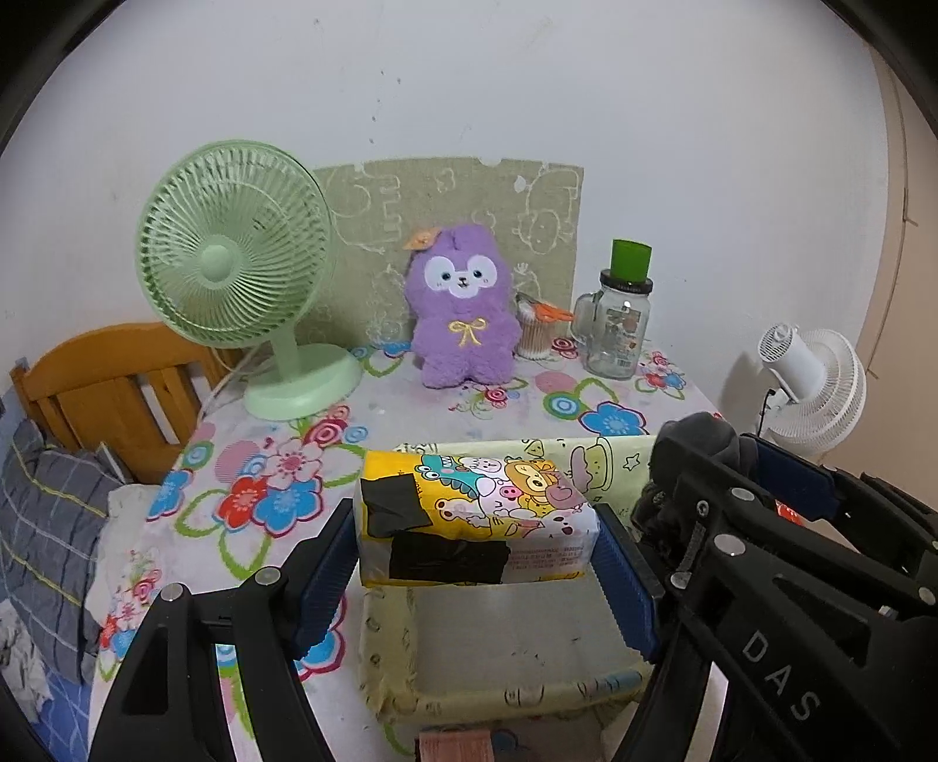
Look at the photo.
> Compare the purple plush rabbit at (457, 289) with the cartoon-printed tissue pack at (431, 517): which one is closer to the camera?
the cartoon-printed tissue pack
> need width of the purple plush rabbit at (457, 289)
In centimeters, please.
11.8 centimetres
> Camera distance of the green lid at (630, 258)? In centimeters, please.
38.5 centimetres
